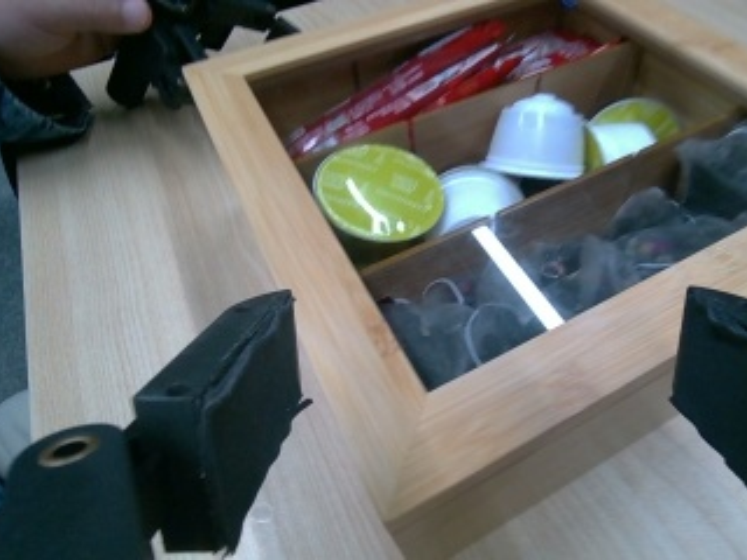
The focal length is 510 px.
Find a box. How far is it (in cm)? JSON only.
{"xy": [470, 449], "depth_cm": 12.8}
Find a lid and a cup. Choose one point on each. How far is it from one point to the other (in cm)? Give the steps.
Lid: pixel (377, 185), depth ≈ 20.7 cm
Cup: pixel (538, 136), depth ≈ 22.4 cm
Gap in the image plane ≈ 7.3 cm
Depth gap = 22.4 − 20.7 = 1.7 cm
Straight-line distance = √(gap in the image plane² + depth gap²) = √(7.3² + 1.7²) = 7.5 cm
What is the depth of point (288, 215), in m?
0.18
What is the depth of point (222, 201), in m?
0.31
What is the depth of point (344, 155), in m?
0.21
